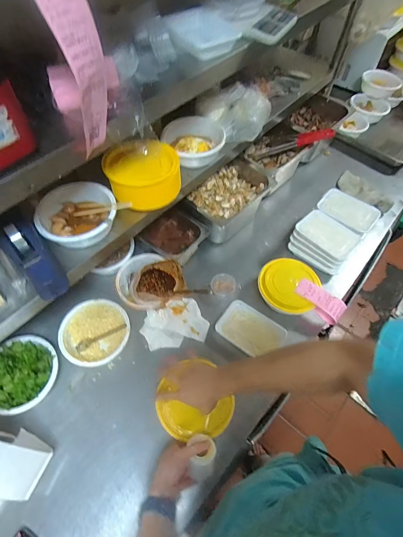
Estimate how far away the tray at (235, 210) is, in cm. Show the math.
Endpoints: (198, 222), (261, 169)
Actual size ~ 26.2 cm
Size in pixels = sqrt((261 - 198)**2 + (222 - 169)**2) = 82 px
Focal length ~ 300 px
Distance from the camera = focal length * actual size / size in pixels = 300 * 26.2 / 82 = 95.9 cm
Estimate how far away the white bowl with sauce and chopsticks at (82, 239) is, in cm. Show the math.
Endpoints: (33, 213), (116, 213)
Actual size ~ 18.5 cm
Size in pixels = 116 - 33 = 83 px
Distance from the camera = focal length * actual size / size in pixels = 300 * 18.5 / 83 = 66.9 cm
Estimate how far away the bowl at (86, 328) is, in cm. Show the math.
Endpoints: (57, 334), (129, 334)
Actual size ~ 18.5 cm
Size in pixels = 129 - 57 = 72 px
Distance from the camera = focal length * actual size / size in pixels = 300 * 18.5 / 72 = 77.1 cm
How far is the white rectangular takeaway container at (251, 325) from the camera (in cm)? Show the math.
Endpoints: (225, 310), (281, 347)
Actual size ~ 17.6 cm
Size in pixels = sqrt((281 - 225)**2 + (347 - 310)**2) = 67 px
Distance from the camera = focal length * actual size / size in pixels = 300 * 17.6 / 67 = 78.8 cm
